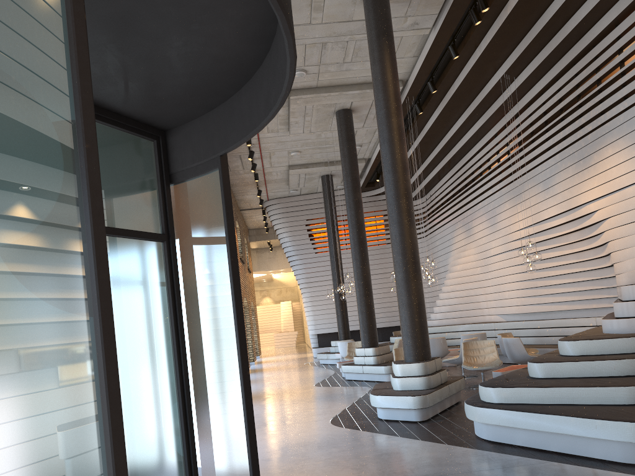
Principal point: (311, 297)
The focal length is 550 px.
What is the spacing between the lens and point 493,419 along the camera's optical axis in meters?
5.40

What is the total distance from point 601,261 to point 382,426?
546cm

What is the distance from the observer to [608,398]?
4.92m

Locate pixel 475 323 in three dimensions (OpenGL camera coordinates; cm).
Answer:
(412, -67, -1372)

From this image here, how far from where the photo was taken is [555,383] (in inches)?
210

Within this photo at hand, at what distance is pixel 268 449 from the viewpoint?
6323 millimetres

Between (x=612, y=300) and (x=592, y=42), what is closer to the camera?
(x=592, y=42)

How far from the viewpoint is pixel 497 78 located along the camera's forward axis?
1043cm

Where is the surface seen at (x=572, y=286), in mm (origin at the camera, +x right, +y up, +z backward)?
(5117, 205, -10723)

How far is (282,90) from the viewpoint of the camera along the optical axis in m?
2.44

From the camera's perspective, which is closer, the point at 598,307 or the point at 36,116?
the point at 36,116

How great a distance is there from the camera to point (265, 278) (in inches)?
1506

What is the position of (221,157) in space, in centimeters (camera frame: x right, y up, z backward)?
(-53, 83, -322)

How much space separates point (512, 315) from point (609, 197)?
15.6 feet

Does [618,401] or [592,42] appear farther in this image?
[592,42]

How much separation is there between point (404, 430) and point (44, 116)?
6140mm

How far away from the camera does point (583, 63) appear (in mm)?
8841

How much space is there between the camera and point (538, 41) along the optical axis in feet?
29.6

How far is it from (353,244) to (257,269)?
21.4 m

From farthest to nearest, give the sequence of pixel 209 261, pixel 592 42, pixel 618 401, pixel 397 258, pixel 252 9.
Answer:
pixel 592 42, pixel 397 258, pixel 618 401, pixel 209 261, pixel 252 9

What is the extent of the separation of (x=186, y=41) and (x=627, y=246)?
764cm

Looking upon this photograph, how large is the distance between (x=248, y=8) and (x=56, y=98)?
1549mm

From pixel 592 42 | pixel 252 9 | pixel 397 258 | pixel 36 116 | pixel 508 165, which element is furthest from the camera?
pixel 508 165
